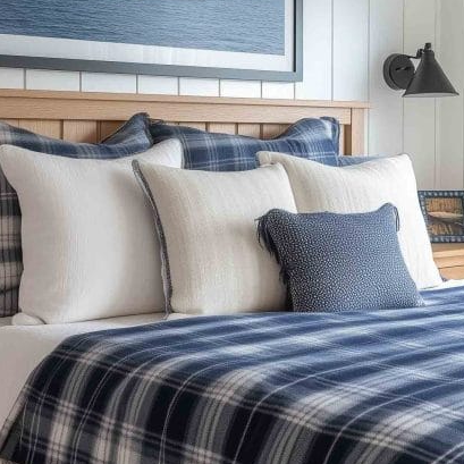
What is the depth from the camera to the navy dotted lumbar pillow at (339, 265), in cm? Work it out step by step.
Edge pixels: (259, 218), (420, 304)
Actual size across the line of sight ≈ 41.9 cm
Size in pixels = √((420 − 259)² + (304 − 218)²) = 183 px
Focal length ≈ 1000 px
Distance from the camera = focal length × actual size ÷ size in pixels = 1000 × 41.9 ÷ 183 = 229.0 cm
